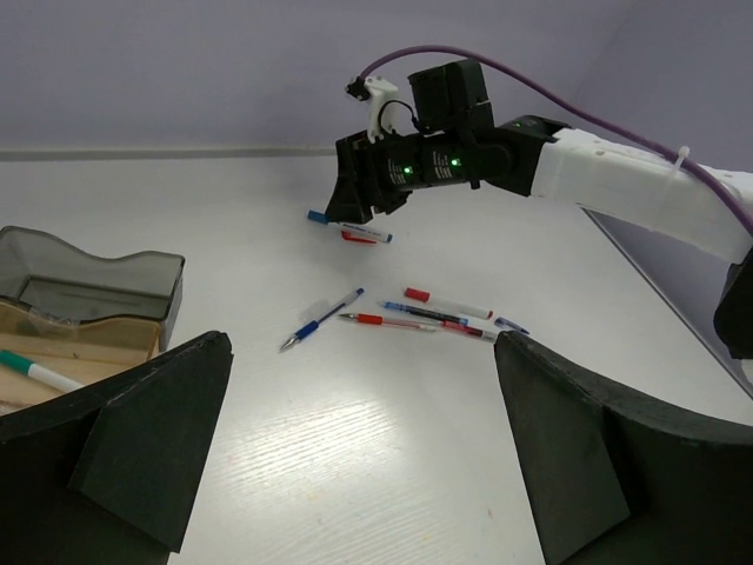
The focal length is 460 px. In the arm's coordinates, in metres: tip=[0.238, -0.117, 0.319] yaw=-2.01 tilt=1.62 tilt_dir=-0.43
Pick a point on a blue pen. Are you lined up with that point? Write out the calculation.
Blue pen: pixel (312, 326)
Going straight down, the gripper lands at: (263, 554)
Gap right in the image ≈ 0.018 m
Gap up in the image ≈ 0.226 m
Image right, in the arm's axes = (cos(yaw), sin(yaw)) = (cos(-2.01), sin(-2.01)) = (-0.425, -0.905)
Image up, in the arm's axes = (-sin(yaw), cos(yaw)) = (0.905, -0.425)
Move = gap right · image right + gap up · image up = 0.018 · (-0.425, -0.905) + 0.226 · (0.905, -0.425) = (0.197, -0.112) m
Target = tip + move = (0.238, -0.117) + (0.197, -0.112) = (0.435, -0.229) m
Length of the move = √(0.197² + (-0.112)²) = 0.227 m
Lined up (within 0.02 m)? 0.227 ≥ 0.02, so no
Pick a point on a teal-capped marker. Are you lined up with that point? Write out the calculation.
Teal-capped marker: pixel (14, 361)
Going straight down, the gripper lands at: (263, 554)
Gap right in the image ≈ -0.238 m
Gap up in the image ≈ 0.132 m
Image right, in the arm's axes = (cos(yaw), sin(yaw)) = (cos(-2.01), sin(-2.01)) = (-0.425, -0.905)
Image up, in the arm's axes = (-sin(yaw), cos(yaw)) = (0.905, -0.425)
Move = gap right · image right + gap up · image up = -0.238 · (-0.425, -0.905) + 0.132 · (0.905, -0.425) = (0.221, 0.159) m
Target = tip + move = (0.238, -0.117) + (0.221, 0.159) = (0.459, 0.042) m
Length of the move = √(0.221² + 0.159²) = 0.272 m
Lined up (within 0.02 m)? 0.272 ≥ 0.02, so no
